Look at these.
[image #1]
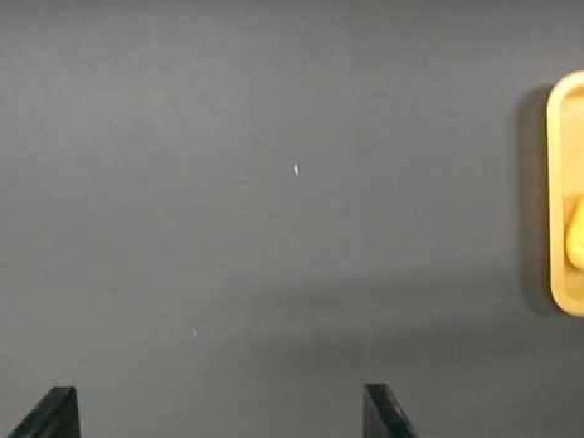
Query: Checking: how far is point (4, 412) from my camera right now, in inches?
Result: The depth at point (4, 412) is 21.3 inches.
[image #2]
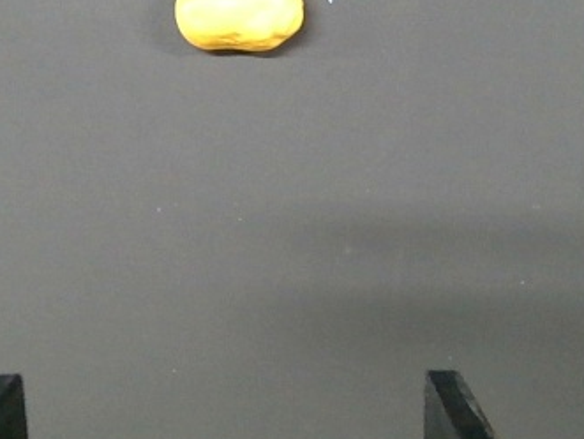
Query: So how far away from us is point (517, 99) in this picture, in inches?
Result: In this image, the depth of point (517, 99) is roughly 21.2 inches.
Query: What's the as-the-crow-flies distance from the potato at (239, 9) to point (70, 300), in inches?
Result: Point (70, 300) lies at a distance from the potato at (239, 9) of about 11.3 inches.
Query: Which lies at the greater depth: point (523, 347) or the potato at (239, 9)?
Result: In this photo, of point (523, 347) and the potato at (239, 9), the more distant one is point (523, 347).
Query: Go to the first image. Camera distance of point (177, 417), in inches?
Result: The camera's distance to point (177, 417) comes out to 22.1 inches.
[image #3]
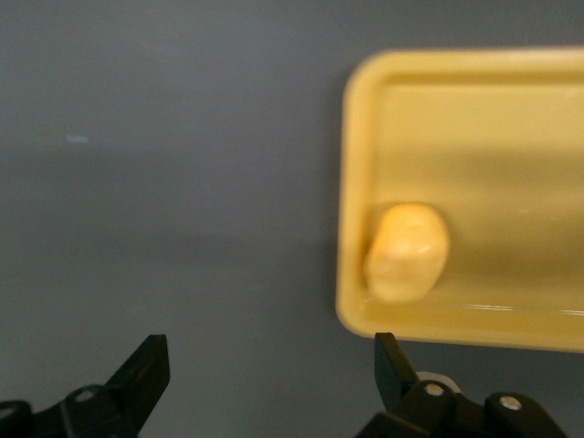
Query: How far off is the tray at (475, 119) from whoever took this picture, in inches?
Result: The distance from the camera to the tray at (475, 119) is 11.8 inches.
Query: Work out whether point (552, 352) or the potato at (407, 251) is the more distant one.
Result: Out of point (552, 352) and the potato at (407, 251), the one further from the camera is point (552, 352).
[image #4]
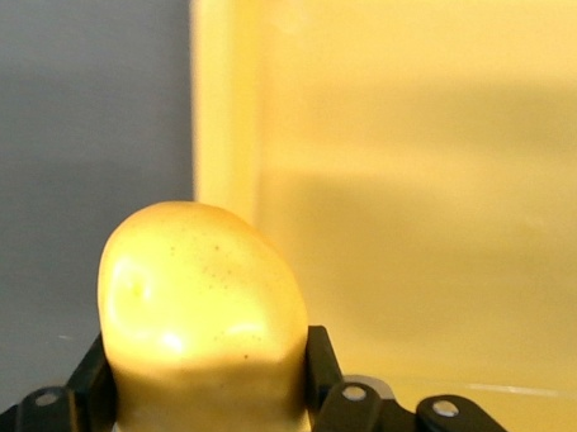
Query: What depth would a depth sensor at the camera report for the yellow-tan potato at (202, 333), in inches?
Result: The distance between the lens and the yellow-tan potato at (202, 333) is 5.0 inches.
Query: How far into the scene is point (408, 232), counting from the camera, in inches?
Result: The z-distance from the camera to point (408, 232) is 10.2 inches.
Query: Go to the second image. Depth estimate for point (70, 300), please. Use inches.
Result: The distance between the lens and point (70, 300) is 23.0 inches.
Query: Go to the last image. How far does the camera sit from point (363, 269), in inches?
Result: Point (363, 269) appears at a camera distance of 10.5 inches.
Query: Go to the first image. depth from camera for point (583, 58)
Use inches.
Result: Point (583, 58) appears at a camera distance of 22.2 inches.
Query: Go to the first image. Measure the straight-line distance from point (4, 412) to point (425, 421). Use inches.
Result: Point (4, 412) and point (425, 421) sit about 19.7 inches from each other.
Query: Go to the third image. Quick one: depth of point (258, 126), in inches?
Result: Point (258, 126) lies at roughly 12.9 inches from the camera.
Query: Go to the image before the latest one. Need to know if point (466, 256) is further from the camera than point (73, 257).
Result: No
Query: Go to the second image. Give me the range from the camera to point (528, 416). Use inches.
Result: In camera coordinates, point (528, 416) has a depth of 24.1 inches.
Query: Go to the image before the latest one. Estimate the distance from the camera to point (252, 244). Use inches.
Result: Relative to the camera, point (252, 244) sits at a depth of 14.7 inches.
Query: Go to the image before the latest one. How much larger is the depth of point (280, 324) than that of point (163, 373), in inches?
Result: Point (280, 324) sits deeper in the scene than point (163, 373), by 10.2 inches.
